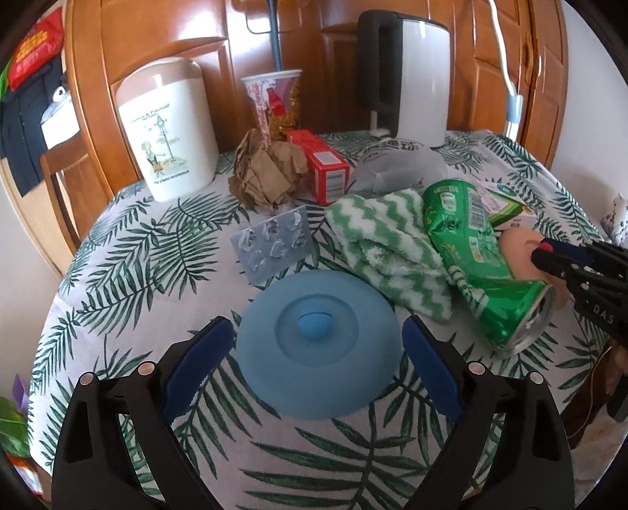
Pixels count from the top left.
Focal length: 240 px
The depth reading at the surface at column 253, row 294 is 16 cm.
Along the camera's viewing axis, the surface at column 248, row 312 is 14 cm out.
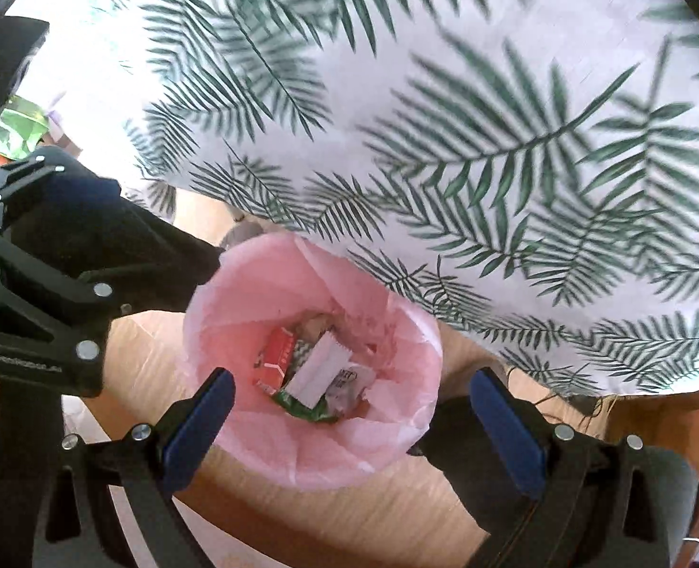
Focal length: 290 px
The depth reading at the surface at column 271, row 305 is 45 cm.
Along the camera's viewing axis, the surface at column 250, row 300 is 40 cm out.
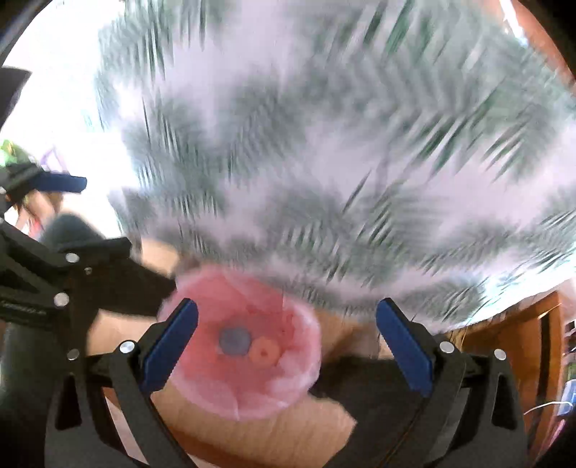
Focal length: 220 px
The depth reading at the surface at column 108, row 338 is 56 cm.
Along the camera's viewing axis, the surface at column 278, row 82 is 11 cm out.
